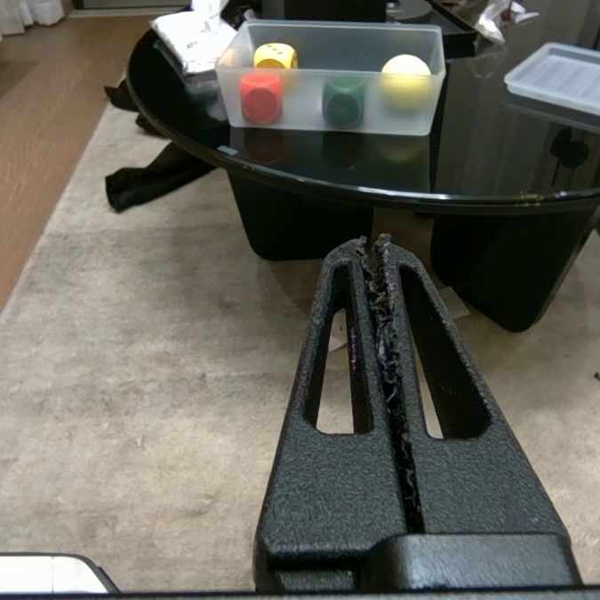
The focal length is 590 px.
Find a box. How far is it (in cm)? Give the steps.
Location: (295, 97)
Opposite edges: (216, 71), (442, 81)
Size in pixels = sqrt((442 - 216)^2 + (81 - 71)^2) = 226 px
Real size: about 24.9 cm
Depth = focal length * real size / size in pixels = 590 * 24.9 / 226 = 65.0 cm
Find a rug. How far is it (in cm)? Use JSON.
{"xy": [101, 458], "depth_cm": 82.8}
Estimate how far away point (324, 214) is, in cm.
108.5
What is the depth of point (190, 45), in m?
0.83
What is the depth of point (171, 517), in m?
0.76
